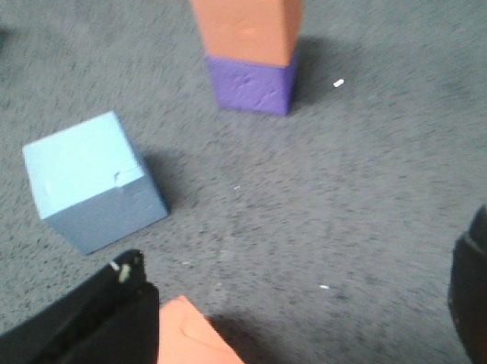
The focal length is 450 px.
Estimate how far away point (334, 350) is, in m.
0.273
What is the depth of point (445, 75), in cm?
39.7
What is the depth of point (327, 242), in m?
0.312
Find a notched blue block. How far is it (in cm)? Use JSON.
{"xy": [86, 179], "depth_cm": 28.0}
